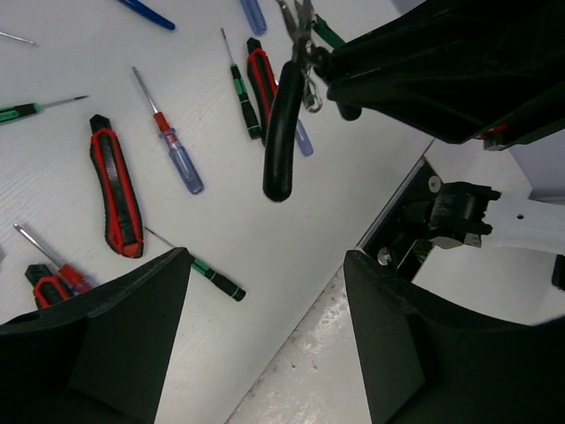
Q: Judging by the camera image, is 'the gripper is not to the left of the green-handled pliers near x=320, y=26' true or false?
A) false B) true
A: A)
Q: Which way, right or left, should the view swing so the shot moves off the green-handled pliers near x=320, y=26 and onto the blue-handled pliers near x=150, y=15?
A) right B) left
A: B)
